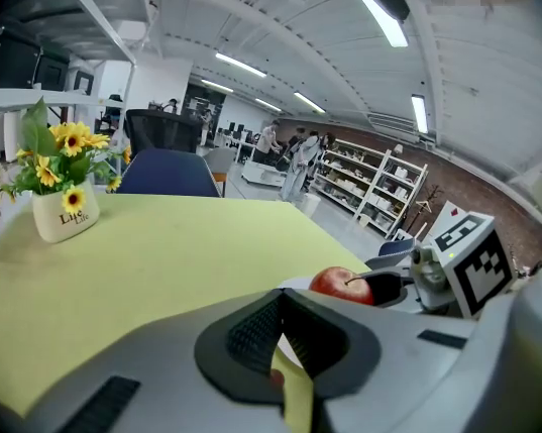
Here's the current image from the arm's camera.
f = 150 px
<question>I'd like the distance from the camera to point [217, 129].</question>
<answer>Roughly 5.01 metres.</answer>
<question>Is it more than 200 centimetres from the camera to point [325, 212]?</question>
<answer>Yes</answer>
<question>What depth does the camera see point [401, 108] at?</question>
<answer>Approximately 2.16 metres.</answer>
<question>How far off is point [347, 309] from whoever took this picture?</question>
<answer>Estimated at 0.07 metres.</answer>
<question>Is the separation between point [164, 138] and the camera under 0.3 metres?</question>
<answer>No</answer>
